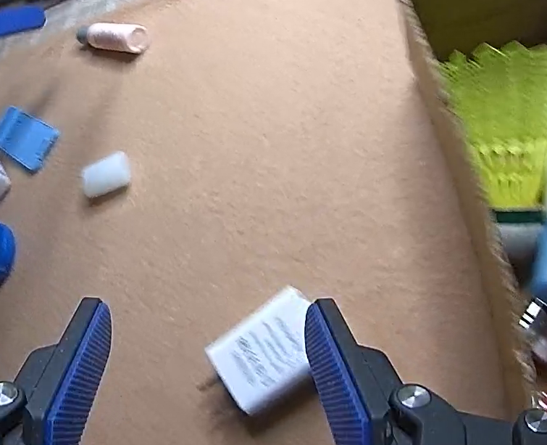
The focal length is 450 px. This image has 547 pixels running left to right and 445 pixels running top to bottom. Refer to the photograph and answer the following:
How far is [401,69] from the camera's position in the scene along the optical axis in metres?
0.222

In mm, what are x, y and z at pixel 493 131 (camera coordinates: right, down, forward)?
(86, -33, 156)

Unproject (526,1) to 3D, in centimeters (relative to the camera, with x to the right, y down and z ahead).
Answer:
(12.8, -10.2, 17.3)

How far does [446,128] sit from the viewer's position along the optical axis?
0.162 metres

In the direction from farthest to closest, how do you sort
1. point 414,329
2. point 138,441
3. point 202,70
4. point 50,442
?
point 202,70
point 138,441
point 414,329
point 50,442

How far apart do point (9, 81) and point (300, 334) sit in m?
0.357

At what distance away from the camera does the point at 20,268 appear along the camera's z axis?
270mm

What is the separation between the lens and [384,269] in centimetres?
19.5

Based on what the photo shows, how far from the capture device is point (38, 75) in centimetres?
33.5

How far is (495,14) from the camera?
0.180m

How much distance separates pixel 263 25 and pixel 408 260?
170mm

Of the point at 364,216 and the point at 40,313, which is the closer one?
the point at 364,216

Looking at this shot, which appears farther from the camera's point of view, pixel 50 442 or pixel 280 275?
pixel 280 275

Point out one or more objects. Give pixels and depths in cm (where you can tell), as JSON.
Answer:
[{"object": "cardboard box", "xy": [451, 127]}, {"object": "white charger", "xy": [262, 360], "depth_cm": 17.7}]

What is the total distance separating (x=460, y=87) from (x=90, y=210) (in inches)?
8.66

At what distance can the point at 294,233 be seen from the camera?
0.705 feet

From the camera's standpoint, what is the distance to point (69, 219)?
26.7 centimetres

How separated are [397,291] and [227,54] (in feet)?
0.572
